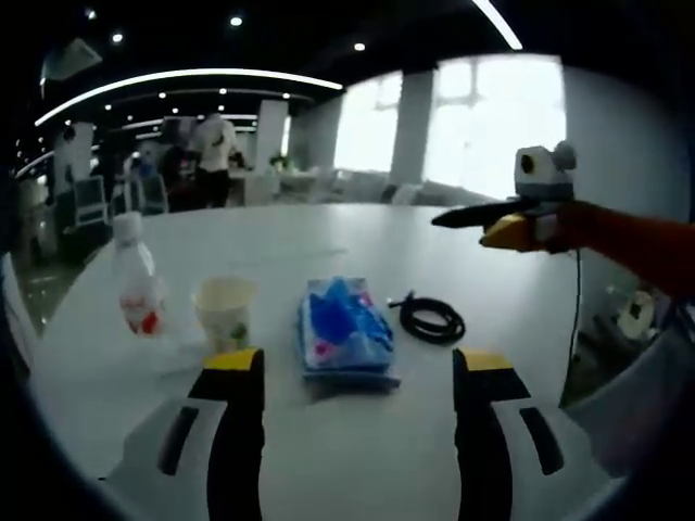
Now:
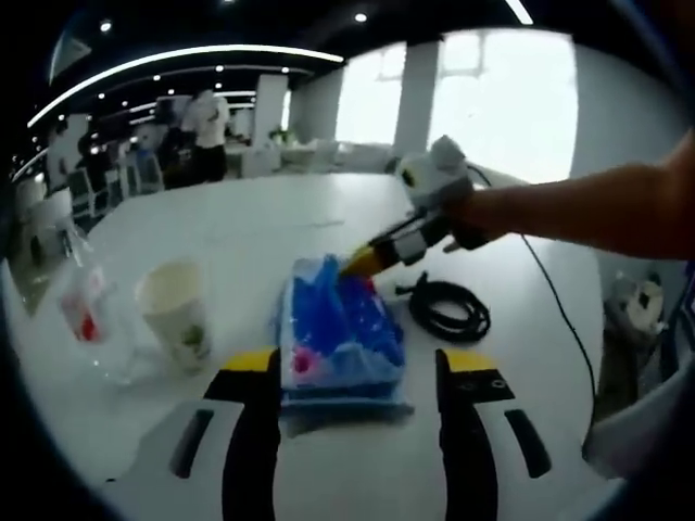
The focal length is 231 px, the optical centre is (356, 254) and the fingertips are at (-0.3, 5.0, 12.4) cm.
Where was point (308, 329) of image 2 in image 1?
[324, 328]
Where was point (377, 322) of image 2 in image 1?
[374, 324]
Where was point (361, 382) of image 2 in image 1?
[364, 363]
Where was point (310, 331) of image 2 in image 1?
[325, 329]
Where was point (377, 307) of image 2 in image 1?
[374, 315]
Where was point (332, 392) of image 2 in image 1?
[343, 369]
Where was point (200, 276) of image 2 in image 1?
[250, 287]
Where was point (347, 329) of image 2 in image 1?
[355, 324]
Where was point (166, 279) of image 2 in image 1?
[218, 288]
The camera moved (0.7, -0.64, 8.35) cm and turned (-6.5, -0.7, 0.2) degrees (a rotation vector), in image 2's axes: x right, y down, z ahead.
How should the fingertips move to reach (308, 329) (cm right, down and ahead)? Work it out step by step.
Match in image 1: (324, 328)
Lens distortion: small
With the camera's turn undone = (324, 328) rotated by (6.5, 0.7, -0.2) degrees = (328, 300)
Parallax in y = 300 − 329 = -29 px
Pixels from centre = 300 − 254 = 46 px
Depth = (focal length × move down − pixels from centre × move ahead) ÷ parallax = (231 × (-0.64) − 46 × 8.35) ÷ (-29) = (-147.84 − 384.1) ÷ (-29) = -531.94 ÷ (-29) = 18.3 cm
Right of the camera ≈ -4.0 cm
Down from the camera ≈ 6.3 cm
From the fingertips = (right, down, depth) − fingertips = (-4.0, 6.3, 18.3) − (-0.3, 5.0, 12.4) = (-3.7, 1.3, 5.9) cm
If I closed now, would that point be between the fingertips? no
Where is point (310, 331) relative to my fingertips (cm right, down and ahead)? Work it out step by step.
Match in image 1: (325, 329)
Lens distortion: small
With the camera's turn undone = (325, 329) rotated by (6.5, 0.7, -0.2) degrees = (329, 301)
Parallax in y = 301 − 331 = -30 px
Pixels from centre = 301 − 254 = 47 px
Depth = (focal length × move down − pixels from centre × move ahead) ÷ parallax = (231 × (-0.64) − 47 × 8.35) ÷ (-30) = (-147.84 − 392.45) ÷ (-30) = -540.29 ÷ (-30) = 18.0 cm
Right of the camera ≈ -3.8 cm
Down from the camera ≈ 6.4 cm
From the fingertips = (right, down, depth) − fingertips = (-3.8, 6.4, 18.0) − (-0.3, 5.0, 12.4) = (-3.5, 1.4, 5.6) cm
If I closed now, would that point be between the fingertips? no
